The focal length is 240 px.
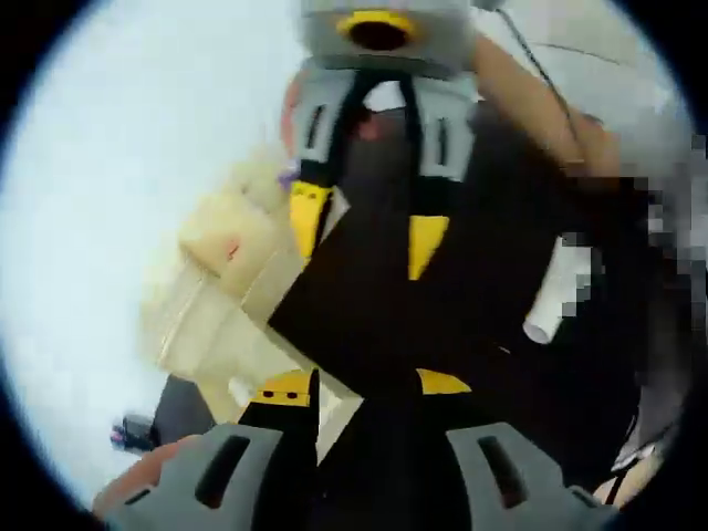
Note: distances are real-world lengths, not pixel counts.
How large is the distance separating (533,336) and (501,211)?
152 millimetres

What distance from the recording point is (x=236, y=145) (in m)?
0.397

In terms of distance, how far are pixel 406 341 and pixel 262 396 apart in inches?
6.23

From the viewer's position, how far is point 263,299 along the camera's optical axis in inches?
11.68

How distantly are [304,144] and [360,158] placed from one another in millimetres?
363

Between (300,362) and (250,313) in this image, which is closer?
(300,362)

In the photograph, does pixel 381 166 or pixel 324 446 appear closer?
pixel 324 446

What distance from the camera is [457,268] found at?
0.223m

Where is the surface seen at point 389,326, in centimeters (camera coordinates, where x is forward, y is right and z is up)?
(22.4, 3.1, -6.0)

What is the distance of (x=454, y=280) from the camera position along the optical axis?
218mm

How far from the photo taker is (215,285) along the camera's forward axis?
25.6 cm

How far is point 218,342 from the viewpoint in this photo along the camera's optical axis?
25.8 centimetres

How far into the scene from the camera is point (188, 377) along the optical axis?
22.4cm

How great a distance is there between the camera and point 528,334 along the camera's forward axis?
14.3 cm

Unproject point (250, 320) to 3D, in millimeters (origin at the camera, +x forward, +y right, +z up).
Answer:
(241, -123, -62)

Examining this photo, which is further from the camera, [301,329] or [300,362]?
[301,329]

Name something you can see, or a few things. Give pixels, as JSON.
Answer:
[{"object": "cream wooden organiser", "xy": [221, 277]}]

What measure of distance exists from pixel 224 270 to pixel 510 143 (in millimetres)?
513
